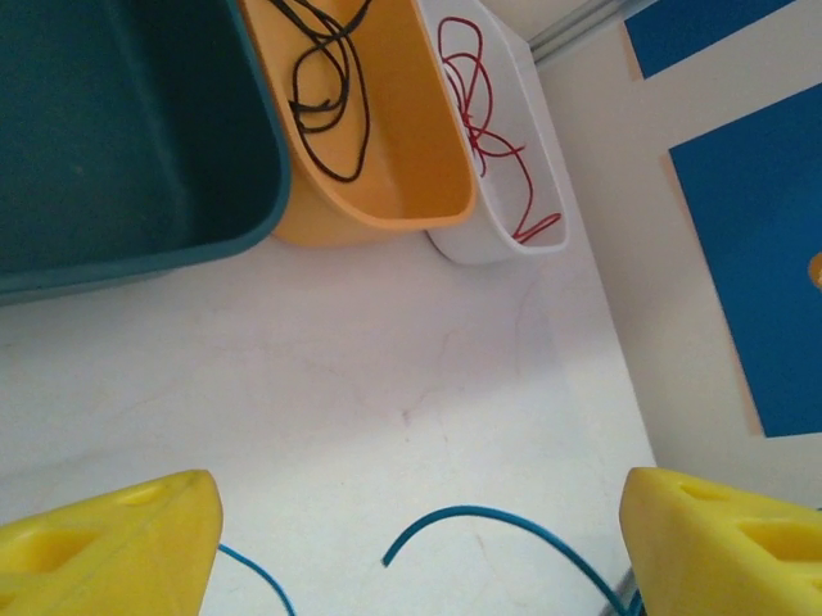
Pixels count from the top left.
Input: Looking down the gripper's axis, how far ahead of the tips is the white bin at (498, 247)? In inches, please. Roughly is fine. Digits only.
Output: 11
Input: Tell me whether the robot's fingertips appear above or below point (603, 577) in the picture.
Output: above
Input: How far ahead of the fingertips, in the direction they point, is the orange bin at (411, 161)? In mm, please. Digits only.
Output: 308
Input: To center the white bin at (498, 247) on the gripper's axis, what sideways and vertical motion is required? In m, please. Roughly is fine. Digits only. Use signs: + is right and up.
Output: (0.06, -0.05)
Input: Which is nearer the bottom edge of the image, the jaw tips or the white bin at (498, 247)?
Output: the jaw tips
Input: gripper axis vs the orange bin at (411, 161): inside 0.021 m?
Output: yes
